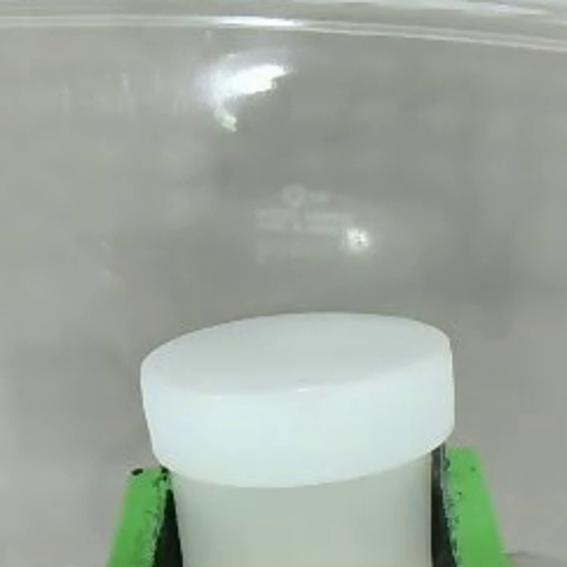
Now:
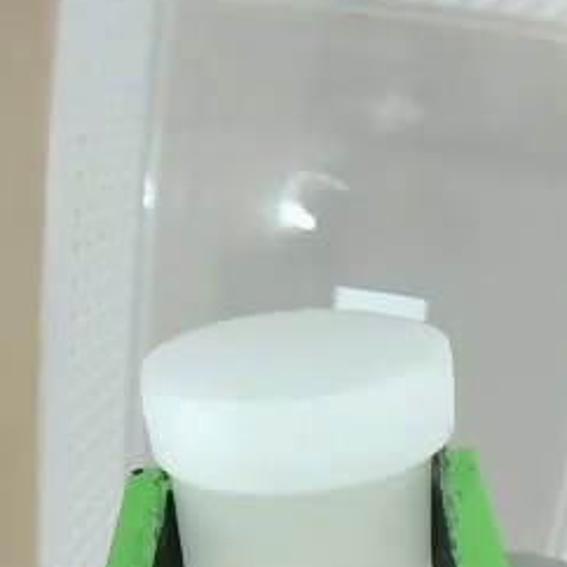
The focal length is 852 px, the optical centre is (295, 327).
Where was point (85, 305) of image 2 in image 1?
out of view
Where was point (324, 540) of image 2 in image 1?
moved
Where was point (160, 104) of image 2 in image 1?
out of view
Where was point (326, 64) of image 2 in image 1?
[150, 143]
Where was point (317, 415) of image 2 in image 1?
moved
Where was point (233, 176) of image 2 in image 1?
[13, 358]
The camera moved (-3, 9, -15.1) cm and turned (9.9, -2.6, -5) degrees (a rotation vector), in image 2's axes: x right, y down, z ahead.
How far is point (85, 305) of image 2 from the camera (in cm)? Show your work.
In image 1: out of view, so can't triangulate
Depth by eye ≈ 29.3 cm
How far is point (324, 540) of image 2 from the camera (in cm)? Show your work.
In image 1: it moved, so can't triangulate
Depth by eye ≈ 13.4 cm
